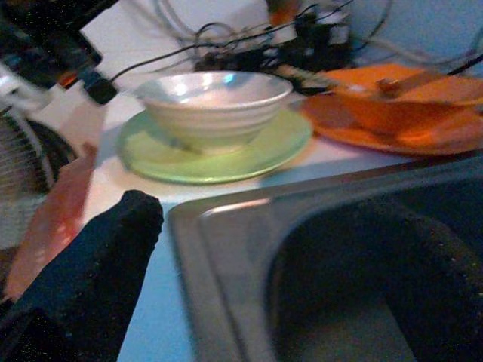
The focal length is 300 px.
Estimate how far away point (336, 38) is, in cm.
65.1
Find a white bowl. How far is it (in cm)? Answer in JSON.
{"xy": [213, 111], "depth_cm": 25.5}
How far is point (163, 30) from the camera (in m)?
0.741
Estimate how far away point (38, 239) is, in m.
0.453
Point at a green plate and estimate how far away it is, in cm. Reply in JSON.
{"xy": [152, 154], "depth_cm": 31.3}
